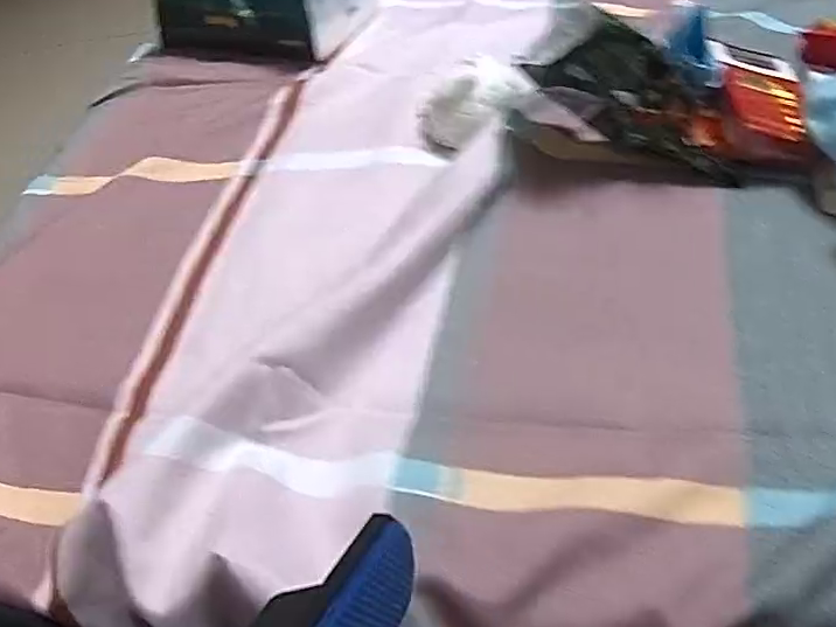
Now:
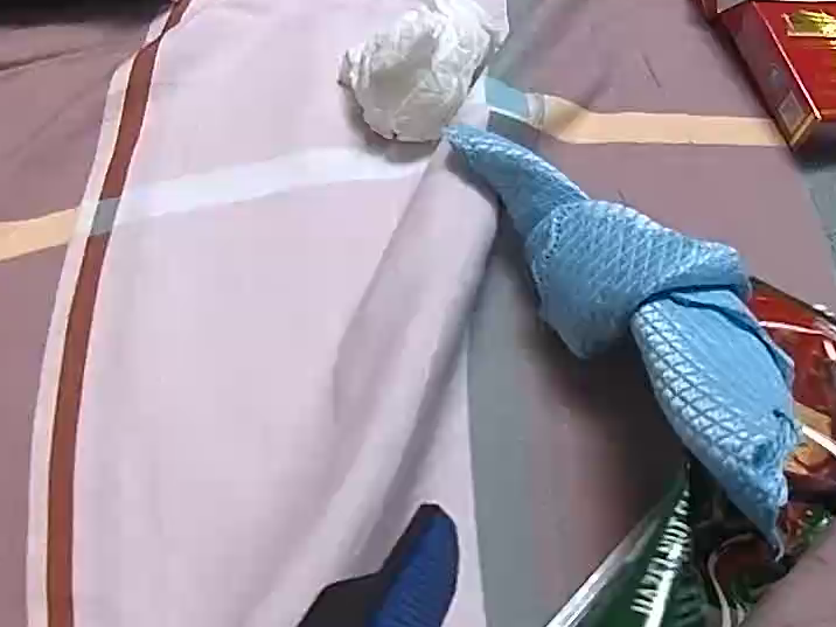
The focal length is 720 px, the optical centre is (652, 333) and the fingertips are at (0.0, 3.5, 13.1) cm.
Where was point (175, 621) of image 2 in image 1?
[235, 349]
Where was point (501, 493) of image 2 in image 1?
[458, 321]
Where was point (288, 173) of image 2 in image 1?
[377, 156]
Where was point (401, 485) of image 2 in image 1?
[395, 295]
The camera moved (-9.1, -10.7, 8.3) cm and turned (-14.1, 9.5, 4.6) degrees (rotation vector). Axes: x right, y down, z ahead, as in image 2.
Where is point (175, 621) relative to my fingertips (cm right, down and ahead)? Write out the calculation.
In image 1: (235, 349)
Lens distortion: too large to triangulate
Estimated depth ≈ 14.1 cm
Right of the camera ≈ -12.0 cm
Down from the camera ≈ 7.3 cm
From the fingertips = (right, down, depth) − fingertips = (-12.0, 7.3, 14.1) − (0.0, 3.5, 13.1) = (-12.0, 3.8, 1.0) cm
Between the fingers? no
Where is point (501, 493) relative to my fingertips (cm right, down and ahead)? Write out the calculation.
In image 1: (458, 321)
Lens distortion: small
Without the rotation = (458, 321) rotated by (14.1, -9.5, -4.6) degrees = (305, 155)
Parallax in y = 155 − 493 = -338 px
Pixels from centre = 155 − 333 = -178 px
Depth = (focal length × move down − pixels from centre × move ahead) / parallax = (720 × (-10.7) − (-178) × 8.3) / (-338) = (-7704 − (-1477.4)) / (-338) = -6226.6 / (-338) = 18.4 cm
Right of the camera ≈ -4.0 cm
Down from the camera ≈ 4.2 cm
From the fingertips = (right, down, depth) − fingertips = (-4.0, 4.2, 18.4) − (0.0, 3.5, 13.1) = (-4.0, 0.7, 5.3) cm
Between the fingers? no
